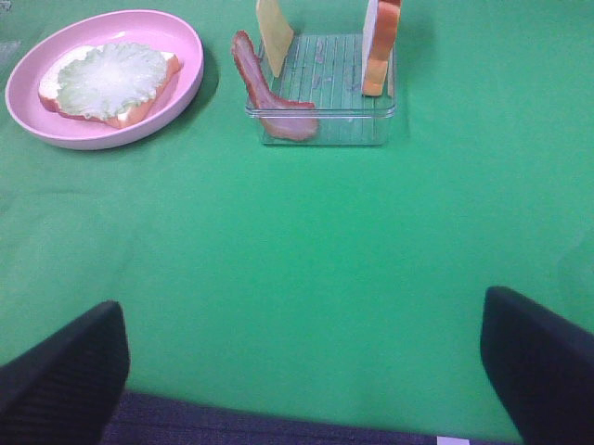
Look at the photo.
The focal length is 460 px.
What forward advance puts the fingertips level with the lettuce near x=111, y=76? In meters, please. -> about 0.403 meters
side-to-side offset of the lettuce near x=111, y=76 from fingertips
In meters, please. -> 0.184 meters to the left
